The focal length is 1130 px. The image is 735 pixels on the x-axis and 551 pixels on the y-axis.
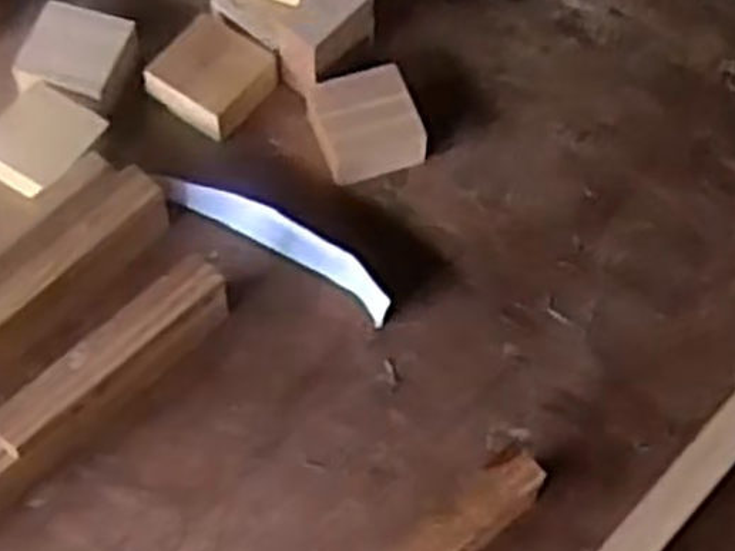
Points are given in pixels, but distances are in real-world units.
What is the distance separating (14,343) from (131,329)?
0.072 meters

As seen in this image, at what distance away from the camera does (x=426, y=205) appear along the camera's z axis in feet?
2.348

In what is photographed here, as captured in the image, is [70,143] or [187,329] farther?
[70,143]

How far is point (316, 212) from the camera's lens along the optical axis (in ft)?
2.330

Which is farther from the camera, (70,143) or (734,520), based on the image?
(70,143)

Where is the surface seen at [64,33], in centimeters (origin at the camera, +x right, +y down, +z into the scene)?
(-19.0, -15.2, 72.1)

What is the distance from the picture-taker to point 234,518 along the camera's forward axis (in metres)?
0.622

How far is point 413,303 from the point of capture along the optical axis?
686 mm

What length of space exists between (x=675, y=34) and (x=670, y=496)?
33.5 cm

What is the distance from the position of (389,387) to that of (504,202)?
0.143 m

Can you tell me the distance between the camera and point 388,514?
2.035 ft

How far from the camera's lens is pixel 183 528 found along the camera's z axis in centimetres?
61.7

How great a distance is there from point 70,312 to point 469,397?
236 mm

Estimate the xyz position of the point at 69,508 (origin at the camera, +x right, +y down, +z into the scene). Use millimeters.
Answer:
(-162, 127, 618)

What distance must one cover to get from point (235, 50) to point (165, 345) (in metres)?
0.211

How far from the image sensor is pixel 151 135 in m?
0.719

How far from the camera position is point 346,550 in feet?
1.997

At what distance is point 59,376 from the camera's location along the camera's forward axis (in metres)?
0.601

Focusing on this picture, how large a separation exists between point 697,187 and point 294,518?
32.8 centimetres

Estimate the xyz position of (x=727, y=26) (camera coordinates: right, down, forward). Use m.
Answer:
(0.246, -0.170, 0.769)
